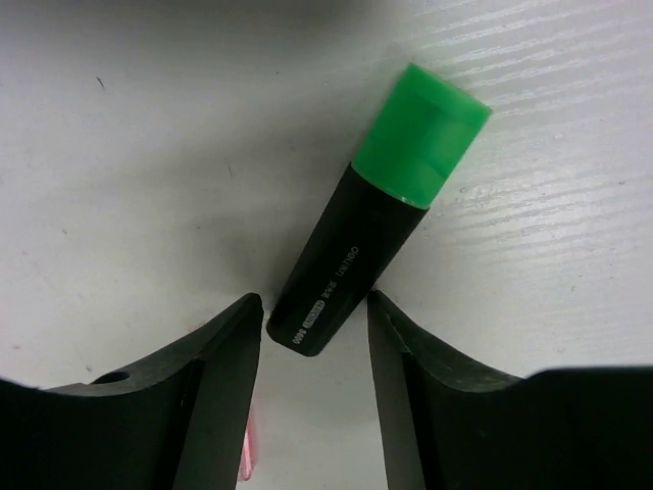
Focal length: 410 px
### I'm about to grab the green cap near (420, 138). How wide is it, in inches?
Somewhere near 1.0in.

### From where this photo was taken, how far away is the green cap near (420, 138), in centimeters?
I'd say 10.9cm.

